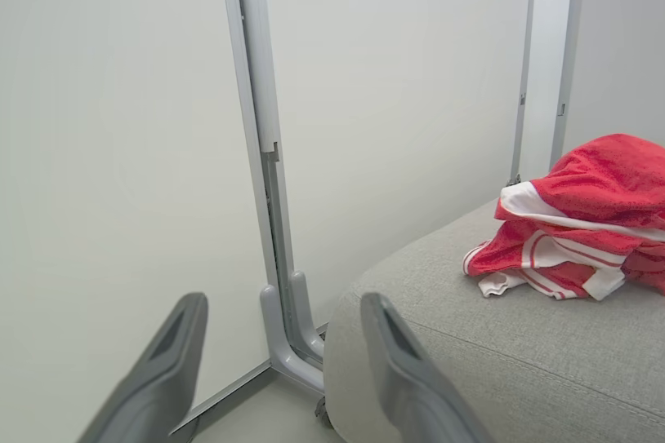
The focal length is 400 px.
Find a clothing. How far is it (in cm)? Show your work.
Location: (600, 229)
Edge pixels: (607, 135), (611, 292)
Apparent size = √((611 - 607)² + (292 - 135)²) = 157 px
True size ≈ 15.2 cm
Distance = focal length · true size / apparent size = 400 · 15.2 / 157 = 38.7 cm
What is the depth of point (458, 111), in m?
1.099
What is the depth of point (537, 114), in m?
1.240
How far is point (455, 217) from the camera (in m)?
1.244
